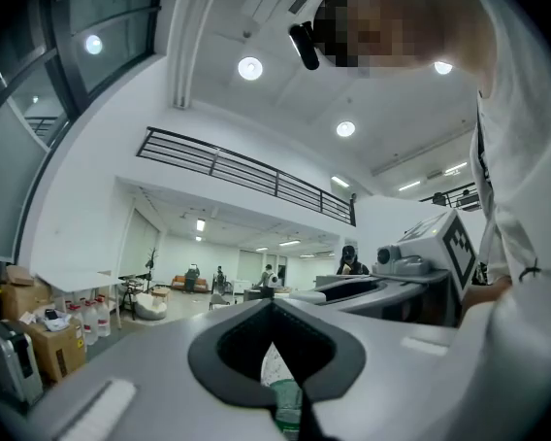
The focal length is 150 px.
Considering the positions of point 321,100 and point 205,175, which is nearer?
point 205,175

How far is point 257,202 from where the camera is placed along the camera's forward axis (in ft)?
9.90

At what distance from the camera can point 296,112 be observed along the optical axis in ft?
13.49

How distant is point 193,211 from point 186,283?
4.12m

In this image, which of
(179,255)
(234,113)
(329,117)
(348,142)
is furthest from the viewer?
(179,255)

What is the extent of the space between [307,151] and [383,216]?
3207 millimetres

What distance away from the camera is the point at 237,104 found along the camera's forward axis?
3.23 meters

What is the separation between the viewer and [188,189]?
236.0 centimetres

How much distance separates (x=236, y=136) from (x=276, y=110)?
5.585 feet

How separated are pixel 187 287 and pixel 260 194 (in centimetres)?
578.3

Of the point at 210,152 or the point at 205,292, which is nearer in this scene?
the point at 210,152

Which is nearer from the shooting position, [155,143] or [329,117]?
[155,143]

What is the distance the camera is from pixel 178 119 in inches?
108.41

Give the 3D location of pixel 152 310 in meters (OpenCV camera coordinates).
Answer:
(-2.821, 2.054, 2.389)

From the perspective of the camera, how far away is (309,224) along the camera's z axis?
3626 mm

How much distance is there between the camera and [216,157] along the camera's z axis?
295.3 centimetres

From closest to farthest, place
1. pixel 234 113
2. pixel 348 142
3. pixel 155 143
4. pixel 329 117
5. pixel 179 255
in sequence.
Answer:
pixel 155 143
pixel 234 113
pixel 329 117
pixel 348 142
pixel 179 255

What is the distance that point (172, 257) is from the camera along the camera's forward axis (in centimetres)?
549.9

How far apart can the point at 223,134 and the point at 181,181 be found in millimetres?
1770

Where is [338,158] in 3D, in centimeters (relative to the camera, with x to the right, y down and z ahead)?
(238.3, -235.8, 513.0)

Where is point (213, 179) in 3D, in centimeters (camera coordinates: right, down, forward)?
(-119.1, -81.1, 265.8)

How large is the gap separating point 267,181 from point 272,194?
42.8 cm

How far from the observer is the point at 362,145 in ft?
15.92
